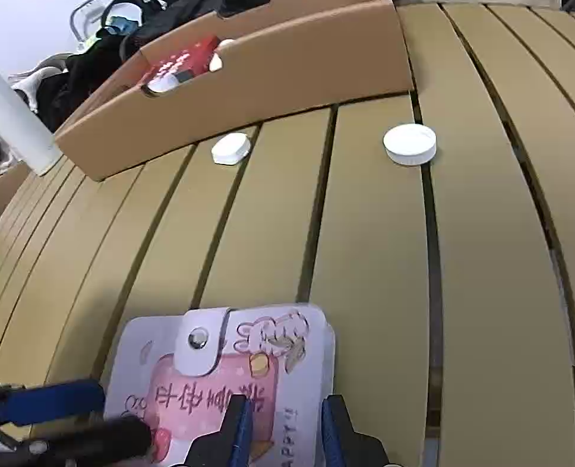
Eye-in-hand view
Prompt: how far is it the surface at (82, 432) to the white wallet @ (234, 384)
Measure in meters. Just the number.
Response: 0.062

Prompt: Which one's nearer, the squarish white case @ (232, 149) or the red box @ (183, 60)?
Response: squarish white case

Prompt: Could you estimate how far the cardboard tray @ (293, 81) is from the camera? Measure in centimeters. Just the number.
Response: 24.3

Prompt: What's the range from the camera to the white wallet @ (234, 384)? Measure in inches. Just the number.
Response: 4.9

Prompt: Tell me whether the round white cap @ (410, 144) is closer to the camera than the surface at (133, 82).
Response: yep

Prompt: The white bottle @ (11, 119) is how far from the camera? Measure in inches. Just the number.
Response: 16.4

